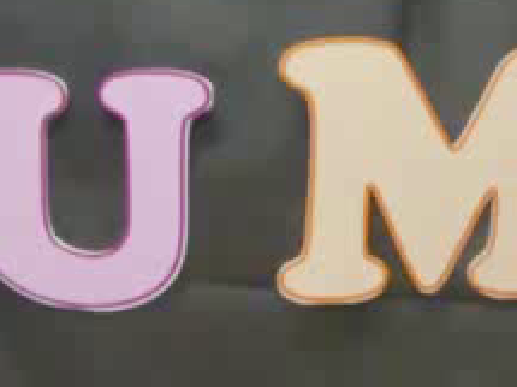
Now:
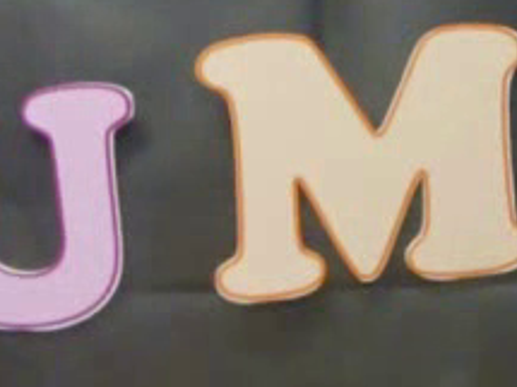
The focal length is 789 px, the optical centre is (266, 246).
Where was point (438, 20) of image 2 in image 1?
out of view
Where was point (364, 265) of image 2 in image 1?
[426, 277]
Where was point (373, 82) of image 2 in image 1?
[454, 96]
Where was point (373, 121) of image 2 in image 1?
[451, 134]
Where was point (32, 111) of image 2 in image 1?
[109, 93]
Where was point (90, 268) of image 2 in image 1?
[151, 254]
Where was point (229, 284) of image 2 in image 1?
[290, 284]
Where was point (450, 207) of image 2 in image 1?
out of view
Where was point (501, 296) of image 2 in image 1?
out of view
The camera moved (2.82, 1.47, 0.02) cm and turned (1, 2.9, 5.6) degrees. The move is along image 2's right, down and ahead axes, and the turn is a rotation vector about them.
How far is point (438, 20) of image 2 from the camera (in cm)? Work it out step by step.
In image 1: out of view, so can't triangulate
Depth by eye ≈ 84.3 cm
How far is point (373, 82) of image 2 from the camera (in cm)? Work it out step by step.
In image 1: (454, 96)
Lens distortion: too large to triangulate
Depth by eye ≈ 84.8 cm
